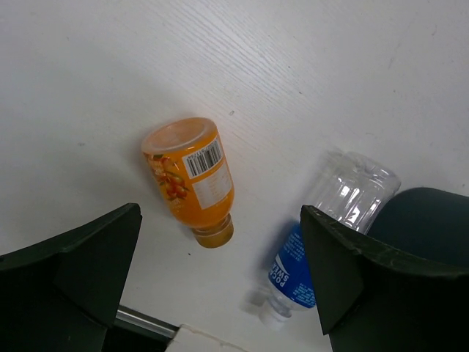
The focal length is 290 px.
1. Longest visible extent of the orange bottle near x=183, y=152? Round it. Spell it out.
Twelve centimetres.
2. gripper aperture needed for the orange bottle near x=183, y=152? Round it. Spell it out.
Six centimetres.
